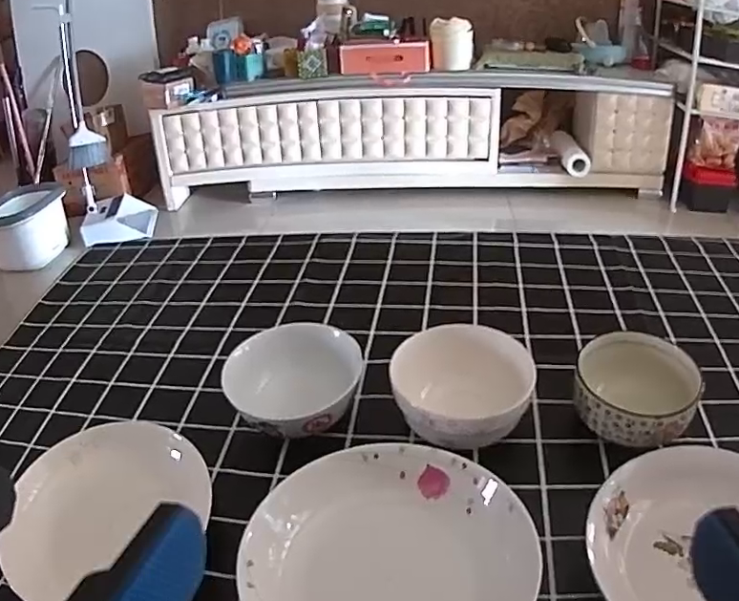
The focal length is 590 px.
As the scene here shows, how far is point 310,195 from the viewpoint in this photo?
2027 mm

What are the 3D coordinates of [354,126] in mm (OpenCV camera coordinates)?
(-56, -557, 1822)

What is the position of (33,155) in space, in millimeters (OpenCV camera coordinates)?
(-1402, -610, 2082)

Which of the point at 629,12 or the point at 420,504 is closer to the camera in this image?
the point at 420,504

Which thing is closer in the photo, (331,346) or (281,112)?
(331,346)

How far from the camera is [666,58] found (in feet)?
5.701

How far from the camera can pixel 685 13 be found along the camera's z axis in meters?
1.560

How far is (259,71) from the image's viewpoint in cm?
178.2

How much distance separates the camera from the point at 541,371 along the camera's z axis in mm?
514

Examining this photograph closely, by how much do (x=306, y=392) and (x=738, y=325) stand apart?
0.460 m

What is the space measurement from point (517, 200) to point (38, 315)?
1574 millimetres

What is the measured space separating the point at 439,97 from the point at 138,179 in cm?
116.1

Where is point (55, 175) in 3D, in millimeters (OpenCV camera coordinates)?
(-1220, -490, 1989)

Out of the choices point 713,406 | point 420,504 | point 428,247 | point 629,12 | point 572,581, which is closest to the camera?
point 572,581

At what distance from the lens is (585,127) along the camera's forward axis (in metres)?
1.853

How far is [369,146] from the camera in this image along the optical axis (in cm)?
186.0

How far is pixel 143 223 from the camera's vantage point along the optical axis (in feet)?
6.217

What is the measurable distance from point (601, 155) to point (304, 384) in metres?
1.659

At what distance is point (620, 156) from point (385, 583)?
1.811 m

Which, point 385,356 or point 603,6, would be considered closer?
point 385,356

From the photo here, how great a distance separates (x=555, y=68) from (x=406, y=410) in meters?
1.619

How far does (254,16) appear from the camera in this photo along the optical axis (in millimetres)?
1976

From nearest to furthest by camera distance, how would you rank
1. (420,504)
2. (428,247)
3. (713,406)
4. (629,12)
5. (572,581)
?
(572,581), (420,504), (713,406), (428,247), (629,12)
